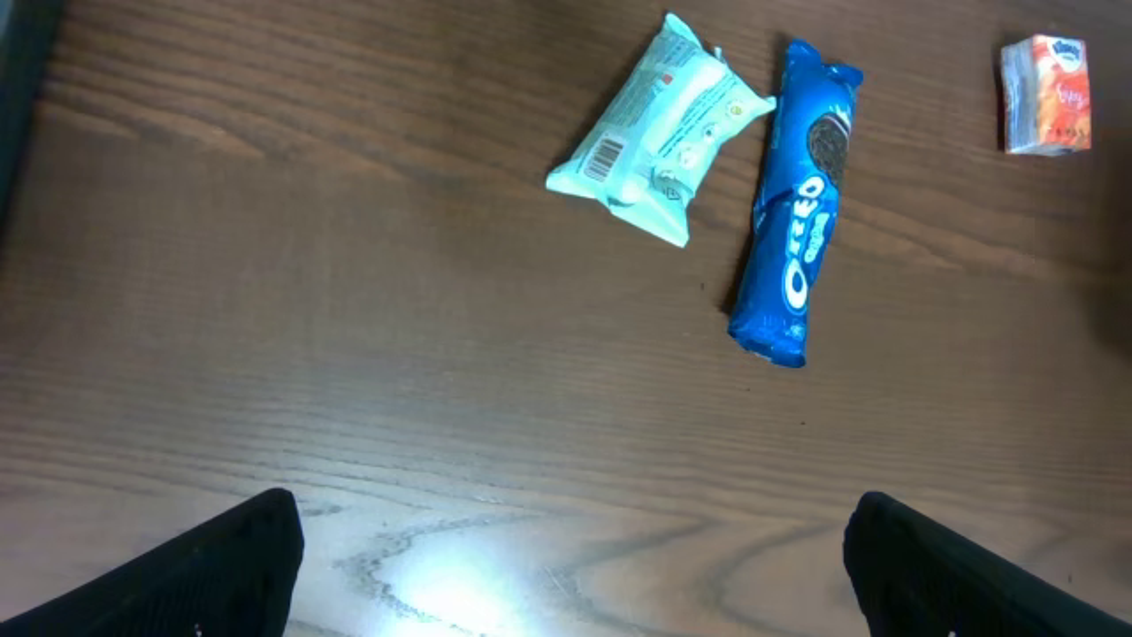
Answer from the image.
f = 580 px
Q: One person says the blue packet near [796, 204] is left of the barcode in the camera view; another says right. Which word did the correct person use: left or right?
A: Right
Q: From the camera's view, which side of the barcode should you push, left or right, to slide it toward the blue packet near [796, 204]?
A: Left
